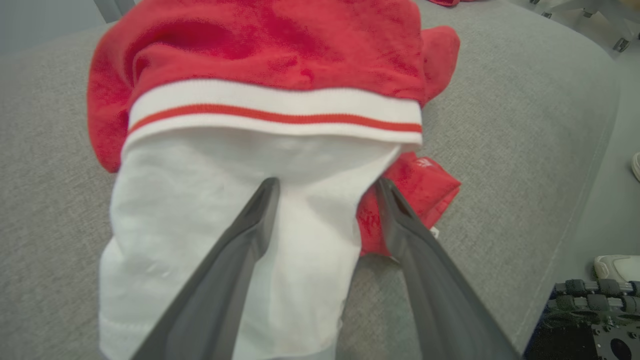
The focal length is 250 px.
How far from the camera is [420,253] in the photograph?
2.89 inches

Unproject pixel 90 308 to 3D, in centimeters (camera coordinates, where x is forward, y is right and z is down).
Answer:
(8.8, -8.7, 5.1)

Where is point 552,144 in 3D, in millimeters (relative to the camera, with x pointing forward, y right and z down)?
(173, 170, -22)

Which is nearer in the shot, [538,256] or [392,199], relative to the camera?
[392,199]

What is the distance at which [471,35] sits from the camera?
254mm

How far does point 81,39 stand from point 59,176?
0.15m

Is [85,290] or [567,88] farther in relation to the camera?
[567,88]

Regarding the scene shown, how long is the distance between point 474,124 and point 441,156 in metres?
0.05

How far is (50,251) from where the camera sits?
9.6 centimetres

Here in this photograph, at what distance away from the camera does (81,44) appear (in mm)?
184

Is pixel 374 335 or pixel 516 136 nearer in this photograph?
pixel 374 335

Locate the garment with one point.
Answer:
(270,65)

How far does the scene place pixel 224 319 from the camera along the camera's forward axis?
0.06m

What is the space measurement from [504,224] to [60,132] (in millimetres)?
256

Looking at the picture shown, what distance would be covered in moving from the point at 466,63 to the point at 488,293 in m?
0.20

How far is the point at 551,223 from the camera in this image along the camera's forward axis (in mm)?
138

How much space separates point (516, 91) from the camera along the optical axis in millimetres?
204

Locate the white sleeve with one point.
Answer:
[215,210]

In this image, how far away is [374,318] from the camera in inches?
3.99
